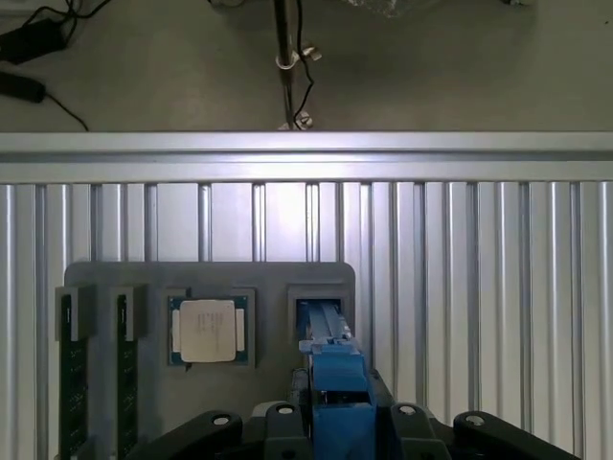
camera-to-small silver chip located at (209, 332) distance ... 0.25 meters
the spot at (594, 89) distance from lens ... 1.17 meters
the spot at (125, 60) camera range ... 1.12 meters
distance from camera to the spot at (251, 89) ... 1.13 meters
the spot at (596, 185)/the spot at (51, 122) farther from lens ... the spot at (51, 122)
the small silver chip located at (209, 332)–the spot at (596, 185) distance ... 0.31 meters
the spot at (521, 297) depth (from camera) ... 0.28 meters
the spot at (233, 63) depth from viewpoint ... 1.13 meters
